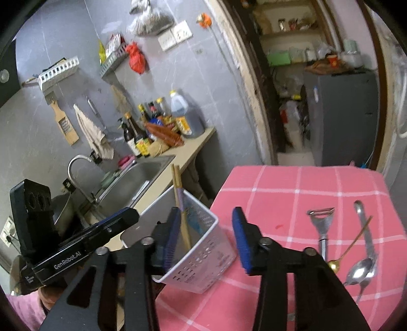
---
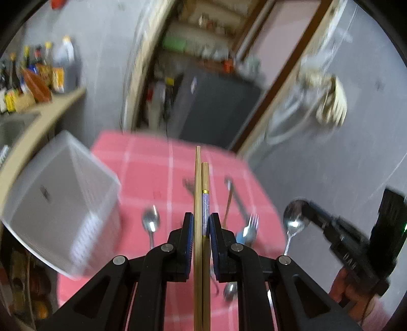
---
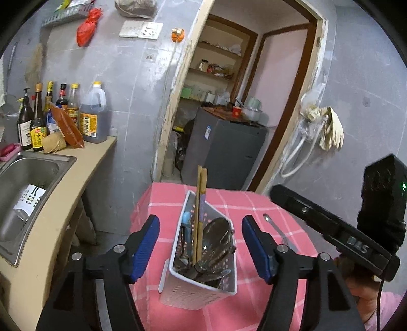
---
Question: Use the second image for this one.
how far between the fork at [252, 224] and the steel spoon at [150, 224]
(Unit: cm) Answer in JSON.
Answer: {"answer_cm": 22.5}

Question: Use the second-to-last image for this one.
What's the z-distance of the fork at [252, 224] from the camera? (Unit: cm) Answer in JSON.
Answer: {"answer_cm": 34.3}

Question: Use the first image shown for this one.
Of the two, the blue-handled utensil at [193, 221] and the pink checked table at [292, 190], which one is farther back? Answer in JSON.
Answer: {"answer": "pink checked table"}

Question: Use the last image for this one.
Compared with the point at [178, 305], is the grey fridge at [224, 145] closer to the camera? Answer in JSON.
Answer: {"answer": false}

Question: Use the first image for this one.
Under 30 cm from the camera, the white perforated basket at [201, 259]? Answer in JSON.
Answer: {"answer": true}

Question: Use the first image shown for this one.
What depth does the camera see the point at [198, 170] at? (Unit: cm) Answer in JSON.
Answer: {"answer_cm": 106.3}

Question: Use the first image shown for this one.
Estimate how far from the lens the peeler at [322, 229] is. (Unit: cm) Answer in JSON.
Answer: {"answer_cm": 21.3}

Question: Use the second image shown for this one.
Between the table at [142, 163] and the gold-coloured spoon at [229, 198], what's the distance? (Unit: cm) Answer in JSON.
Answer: {"answer_cm": 21.5}

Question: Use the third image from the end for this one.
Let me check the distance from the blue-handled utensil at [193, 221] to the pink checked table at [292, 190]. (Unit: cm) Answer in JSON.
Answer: {"answer_cm": 22.2}

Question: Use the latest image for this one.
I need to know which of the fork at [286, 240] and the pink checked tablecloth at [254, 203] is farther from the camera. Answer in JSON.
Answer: {"answer": "pink checked tablecloth"}

